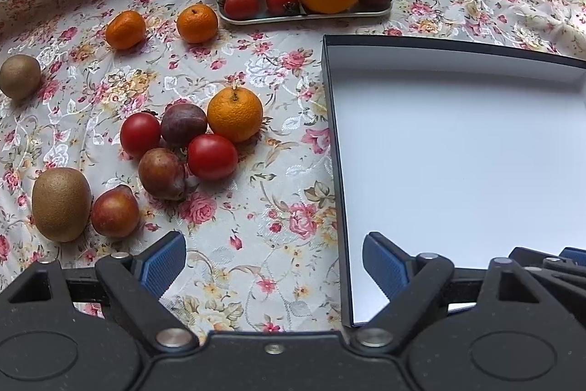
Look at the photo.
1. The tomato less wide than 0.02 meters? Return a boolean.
False
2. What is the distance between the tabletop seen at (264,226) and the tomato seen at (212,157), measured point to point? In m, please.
0.060 meters.
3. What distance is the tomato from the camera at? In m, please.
0.235 meters.
